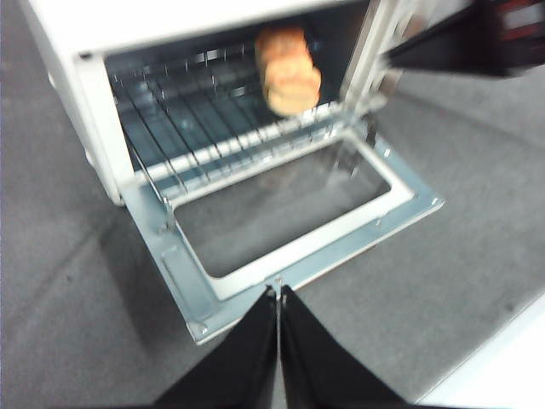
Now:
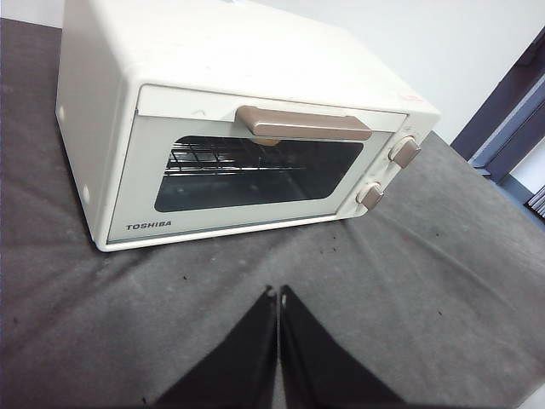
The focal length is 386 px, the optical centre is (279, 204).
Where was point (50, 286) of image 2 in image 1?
[90, 244]
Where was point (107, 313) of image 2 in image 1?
[144, 258]
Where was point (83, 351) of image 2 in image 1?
[130, 294]
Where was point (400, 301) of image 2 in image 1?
[435, 186]
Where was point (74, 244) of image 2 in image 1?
[101, 201]
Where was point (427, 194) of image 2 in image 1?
hidden
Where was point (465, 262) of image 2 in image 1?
[515, 123]
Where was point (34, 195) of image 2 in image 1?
[55, 163]
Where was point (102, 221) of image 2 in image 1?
[109, 182]
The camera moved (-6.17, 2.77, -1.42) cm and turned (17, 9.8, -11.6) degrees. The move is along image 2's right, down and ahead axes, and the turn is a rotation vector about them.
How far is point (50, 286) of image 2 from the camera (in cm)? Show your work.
Match in image 1: (90, 244)
Lens distortion: small
Corrected for the turn = (90, 244) rotated by (-17, -9.8, 11.6) degrees = (-35, 323)
Parallax in x = -35 - 50 = -85 px
Pixels from centre = -35 - 279 = -314 px
Depth = (focal length × move right - pixels from centre × move ahead) / parallax = (386 × (-6.17) - (-314) × (-1.42)) / (-85) = (-2381.62 - 445.88) / (-85) = -2827.5 / (-85) = 33.3 cm
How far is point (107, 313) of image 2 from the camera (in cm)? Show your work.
Match in image 1: (144, 258)
Lens distortion: small
Corrected for the turn = (144, 258) rotated by (-17, -9.8, 11.6) degrees = (26, 351)
Parallax in x = 26 - 107 = -81 px
Pixels from centre = 26 - 279 = -253 px
Depth = (focal length × move right - pixels from centre × move ahead) / parallax = (386 × (-6.17) - (-253) × (-1.42)) / (-81) = (-2381.62 - 359.26) / (-81) = -2740.88 / (-81) = 33.8 cm
